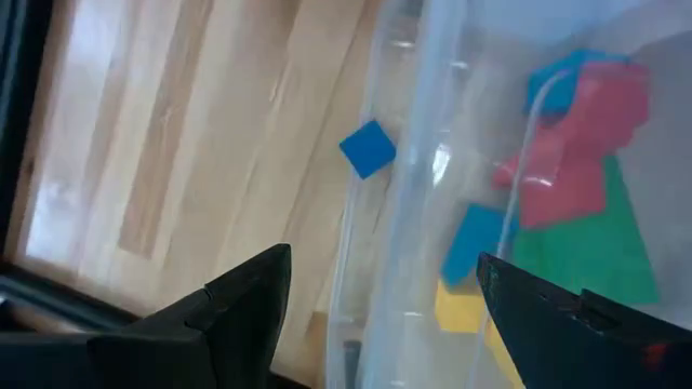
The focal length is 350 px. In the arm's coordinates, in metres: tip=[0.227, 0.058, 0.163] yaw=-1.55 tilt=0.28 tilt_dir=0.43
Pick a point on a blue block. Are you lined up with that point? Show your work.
Blue block: pixel (369, 149)
Where the gripper would land: (387, 201)
Gap right in the picture: about -0.014 m
Gap up in the picture: about 0.041 m
Picture right, in the arm's axes = (cos(yaw), sin(yaw)) = (cos(-1.55), sin(-1.55)) = (0.021, -1.000)
Picture up, in the arm's axes = (-sin(yaw), cos(yaw)) = (1.000, 0.021)
Move = gap right * picture right + gap up * picture up = -0.014 * (0.021, -1.000) + 0.041 * (1.000, 0.021) = (0.041, 0.015) m
Goal = tip + move = (0.227, 0.058) + (0.041, 0.015) = (0.268, 0.073) m
Distance to move = sqrt(0.041^2 + 0.015^2) = 0.044 m
Lined up (within 0.02 m)? 0.044 >= 0.02, so no
